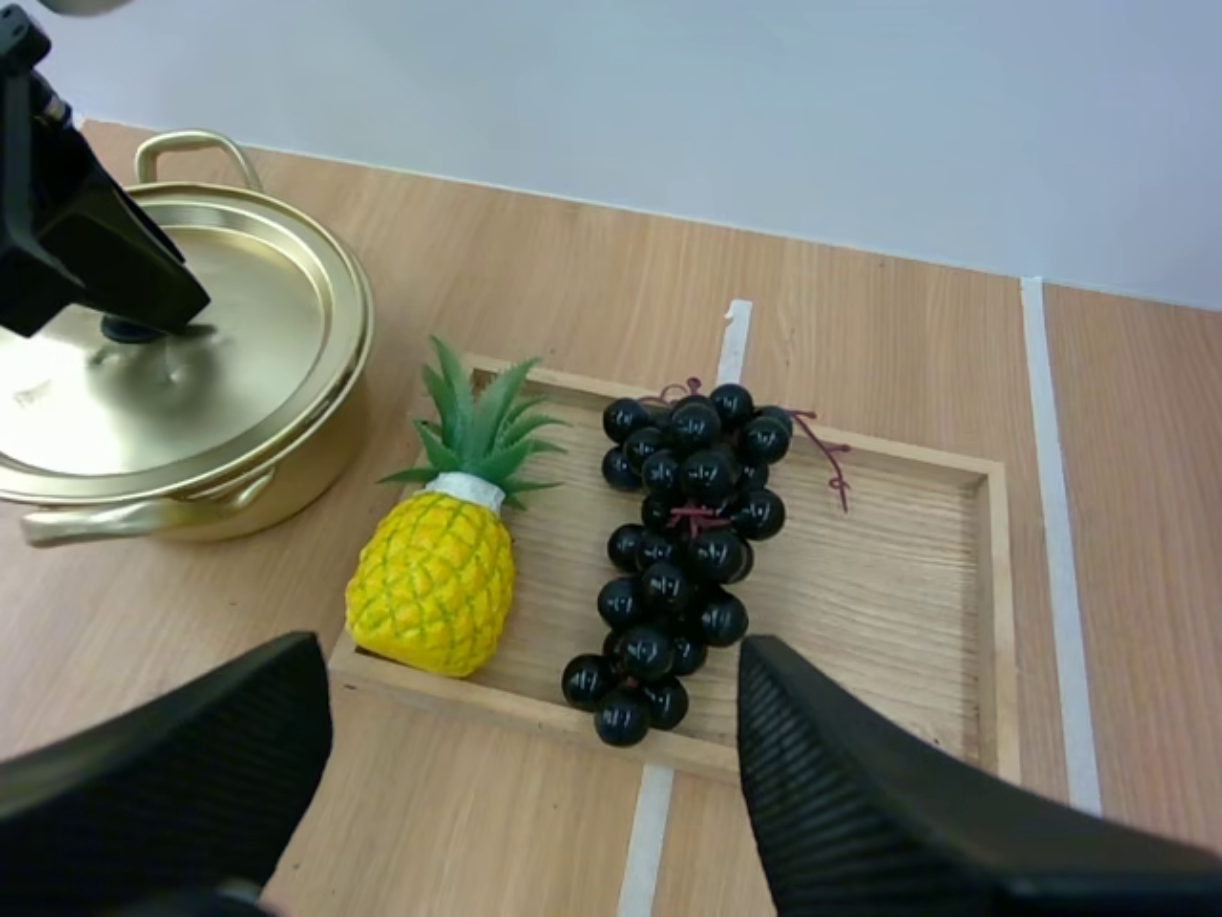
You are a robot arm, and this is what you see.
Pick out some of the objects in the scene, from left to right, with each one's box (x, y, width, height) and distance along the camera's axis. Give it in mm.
1. gold metal pot: [0, 132, 372, 414], 282 mm
2. wooden tray: [330, 371, 690, 412], 320 mm
3. yellow toy pineapple: [346, 338, 215, 338], 257 mm
4. black grape bunch: [561, 384, 233, 363], 280 mm

